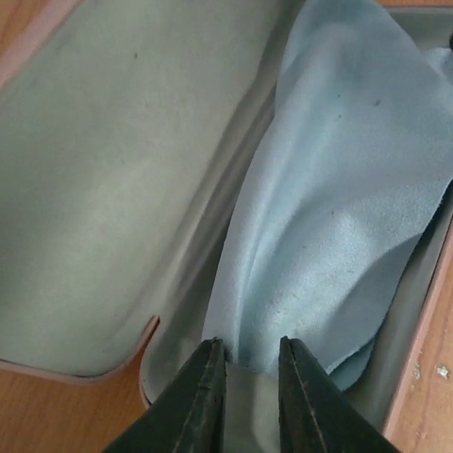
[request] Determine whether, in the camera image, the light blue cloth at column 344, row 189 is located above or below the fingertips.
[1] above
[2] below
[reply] [1]
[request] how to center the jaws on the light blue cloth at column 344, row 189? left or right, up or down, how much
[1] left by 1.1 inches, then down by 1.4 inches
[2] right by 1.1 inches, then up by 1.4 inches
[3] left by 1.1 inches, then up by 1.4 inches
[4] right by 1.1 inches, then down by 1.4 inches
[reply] [2]
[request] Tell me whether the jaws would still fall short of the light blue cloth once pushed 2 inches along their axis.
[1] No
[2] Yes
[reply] [1]
